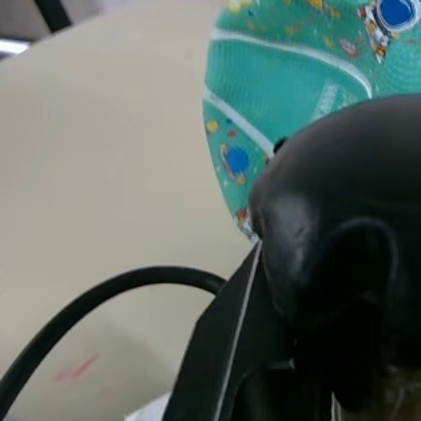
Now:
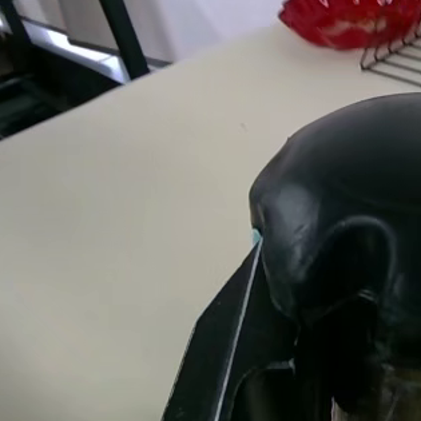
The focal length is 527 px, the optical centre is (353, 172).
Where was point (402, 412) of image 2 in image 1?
on the gripper
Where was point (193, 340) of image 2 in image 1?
on the gripper
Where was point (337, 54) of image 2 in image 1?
out of view
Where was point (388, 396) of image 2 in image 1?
on the gripper
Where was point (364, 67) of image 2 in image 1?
out of view
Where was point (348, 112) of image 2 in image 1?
on the gripper
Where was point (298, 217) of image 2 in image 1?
on the gripper
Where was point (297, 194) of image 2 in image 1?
on the gripper
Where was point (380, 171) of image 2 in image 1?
on the gripper
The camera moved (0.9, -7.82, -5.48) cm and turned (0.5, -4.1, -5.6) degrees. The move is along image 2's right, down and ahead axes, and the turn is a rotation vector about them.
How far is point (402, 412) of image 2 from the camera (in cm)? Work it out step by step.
Match in image 1: it moves with the camera, so can't triangulate
Depth by eye ≈ 6.9 cm
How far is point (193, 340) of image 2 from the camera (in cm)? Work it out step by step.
Match in image 1: it moves with the camera, so can't triangulate
Depth by eye ≈ 6.2 cm
